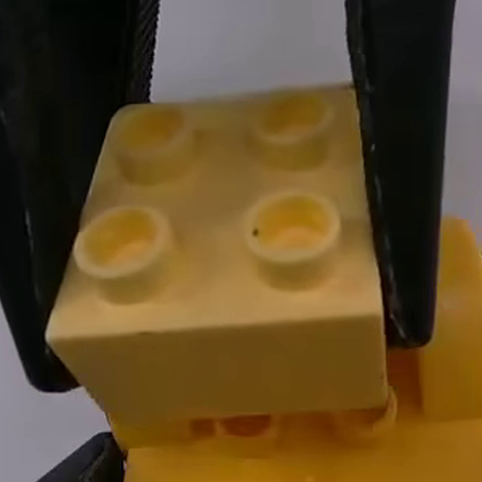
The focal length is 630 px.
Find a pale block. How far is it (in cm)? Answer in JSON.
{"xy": [229, 356], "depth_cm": 6.4}
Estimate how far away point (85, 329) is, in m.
0.06
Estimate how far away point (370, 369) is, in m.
0.07
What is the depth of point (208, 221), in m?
0.07
